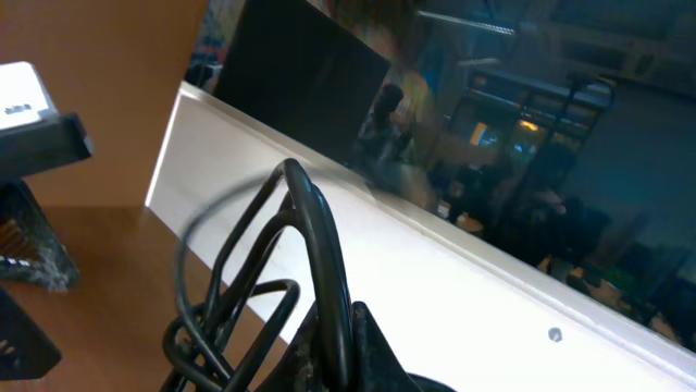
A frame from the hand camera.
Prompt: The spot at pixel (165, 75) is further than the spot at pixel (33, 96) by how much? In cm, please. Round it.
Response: around 78 cm

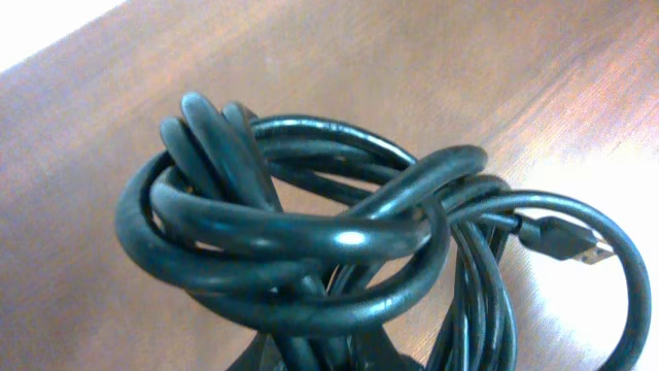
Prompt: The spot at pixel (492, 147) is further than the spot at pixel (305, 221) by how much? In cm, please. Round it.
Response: around 26 cm

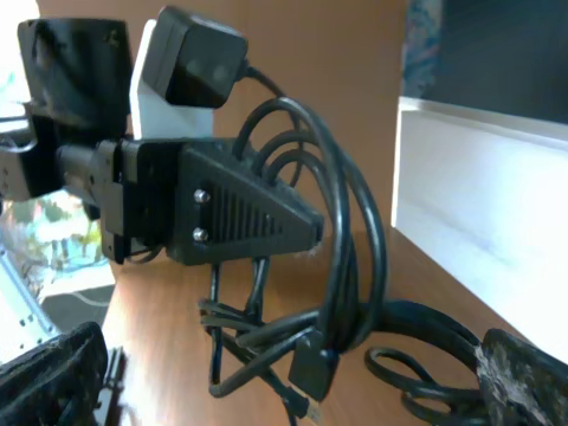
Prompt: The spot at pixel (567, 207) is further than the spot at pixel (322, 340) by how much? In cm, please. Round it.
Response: around 47 cm

